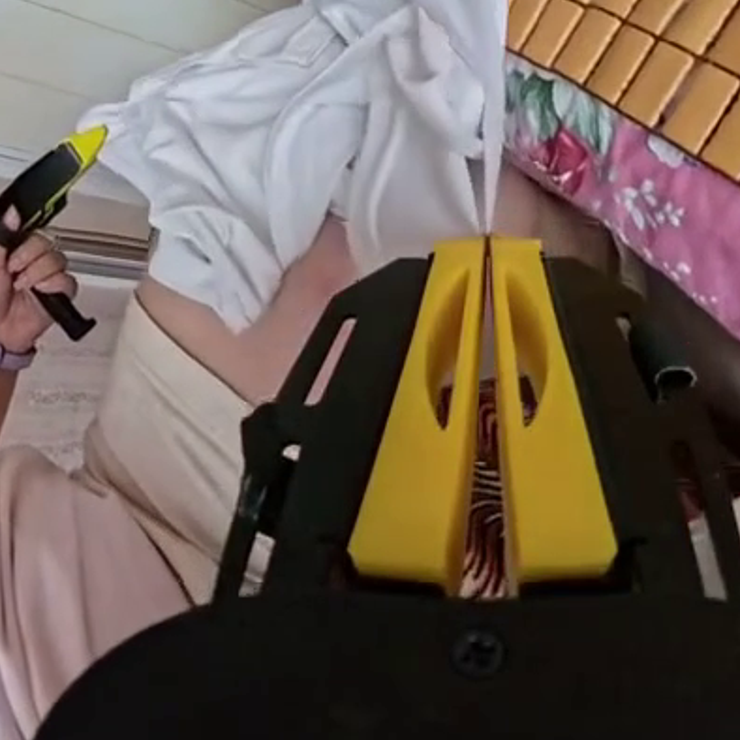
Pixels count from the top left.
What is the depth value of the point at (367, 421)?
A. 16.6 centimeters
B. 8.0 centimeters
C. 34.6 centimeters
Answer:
B
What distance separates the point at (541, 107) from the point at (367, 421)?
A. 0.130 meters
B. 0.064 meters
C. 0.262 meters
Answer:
C
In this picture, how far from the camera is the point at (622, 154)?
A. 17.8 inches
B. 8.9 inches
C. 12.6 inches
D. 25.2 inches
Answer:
B
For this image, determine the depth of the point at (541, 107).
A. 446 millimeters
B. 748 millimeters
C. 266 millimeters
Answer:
C
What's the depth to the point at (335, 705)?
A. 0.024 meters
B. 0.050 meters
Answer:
B
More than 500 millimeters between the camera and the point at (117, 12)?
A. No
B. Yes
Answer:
B
